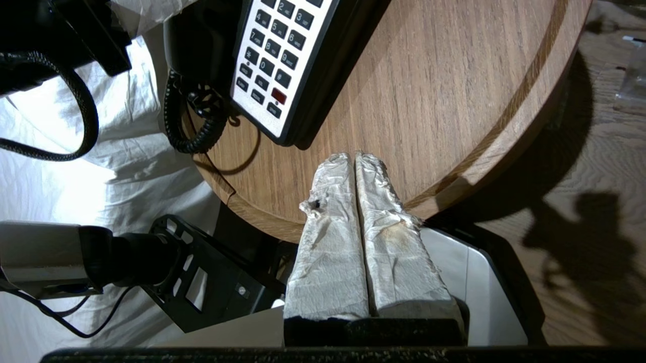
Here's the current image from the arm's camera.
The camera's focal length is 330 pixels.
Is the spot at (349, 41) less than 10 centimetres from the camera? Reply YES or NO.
NO
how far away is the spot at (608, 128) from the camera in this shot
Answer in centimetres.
I'd estimate 60.8 centimetres.
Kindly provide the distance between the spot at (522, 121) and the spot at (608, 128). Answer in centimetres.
They're about 59.9 centimetres apart.
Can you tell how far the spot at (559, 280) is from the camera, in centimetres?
Approximately 68.1 centimetres.
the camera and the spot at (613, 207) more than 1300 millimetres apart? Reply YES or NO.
NO
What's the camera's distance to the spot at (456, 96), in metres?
It's 0.216 metres away.
